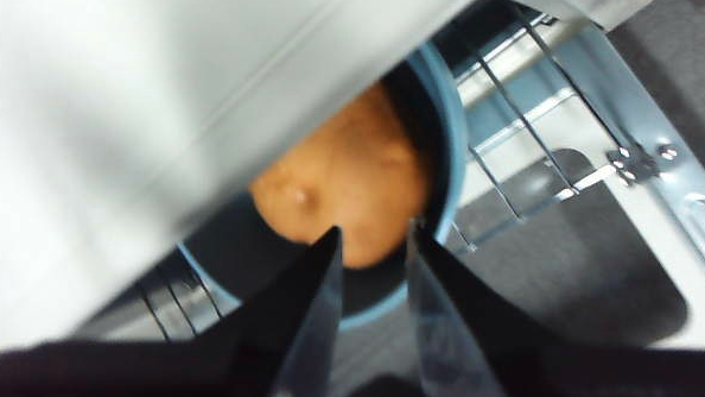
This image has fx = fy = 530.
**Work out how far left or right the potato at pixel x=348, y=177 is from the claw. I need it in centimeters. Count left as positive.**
+1.0

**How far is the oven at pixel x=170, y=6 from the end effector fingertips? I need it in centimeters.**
7.3

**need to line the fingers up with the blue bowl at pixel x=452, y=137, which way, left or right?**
right

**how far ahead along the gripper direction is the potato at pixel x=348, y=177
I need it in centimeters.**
3.6

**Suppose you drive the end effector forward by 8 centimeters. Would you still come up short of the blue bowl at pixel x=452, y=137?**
no

